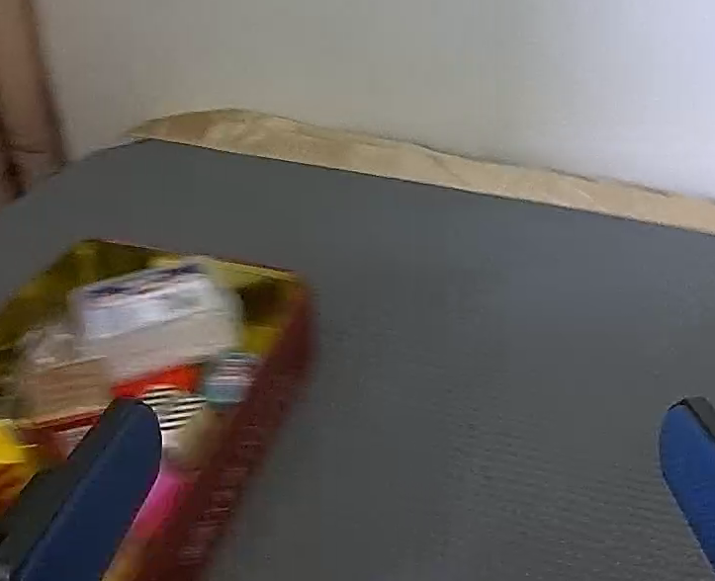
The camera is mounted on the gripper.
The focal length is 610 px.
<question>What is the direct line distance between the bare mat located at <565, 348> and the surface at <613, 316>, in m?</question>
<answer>0.051 meters</answer>
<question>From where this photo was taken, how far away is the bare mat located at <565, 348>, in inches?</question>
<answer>14.0 inches</answer>
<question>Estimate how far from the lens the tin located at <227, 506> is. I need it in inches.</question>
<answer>10.4 inches</answer>
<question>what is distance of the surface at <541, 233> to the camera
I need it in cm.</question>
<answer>46.6 centimeters</answer>
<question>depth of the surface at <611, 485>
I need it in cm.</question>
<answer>26.3 centimeters</answer>
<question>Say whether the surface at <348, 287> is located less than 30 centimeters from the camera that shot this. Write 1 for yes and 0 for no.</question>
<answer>0</answer>
